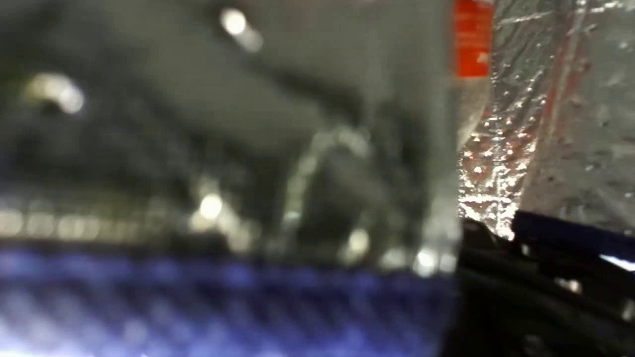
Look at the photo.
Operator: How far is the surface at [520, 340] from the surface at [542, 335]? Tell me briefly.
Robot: Approximately 0.006 m.
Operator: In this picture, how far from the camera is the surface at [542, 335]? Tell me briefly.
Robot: 0.074 m.
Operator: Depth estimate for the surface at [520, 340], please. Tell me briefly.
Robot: About 0.072 m.
